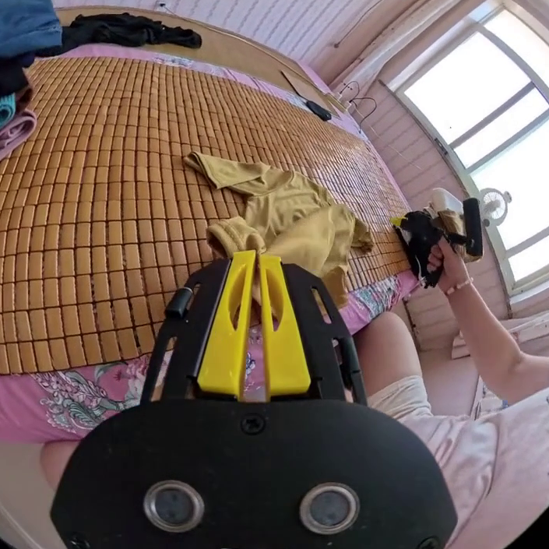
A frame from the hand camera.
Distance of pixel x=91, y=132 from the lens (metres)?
0.273 m
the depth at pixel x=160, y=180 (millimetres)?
337 mm
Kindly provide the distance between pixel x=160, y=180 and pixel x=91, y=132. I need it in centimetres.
19.3 cm
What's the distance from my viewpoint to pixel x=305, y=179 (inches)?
22.4 in
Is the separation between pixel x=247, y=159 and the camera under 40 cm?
No
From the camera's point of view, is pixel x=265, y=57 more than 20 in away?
Yes
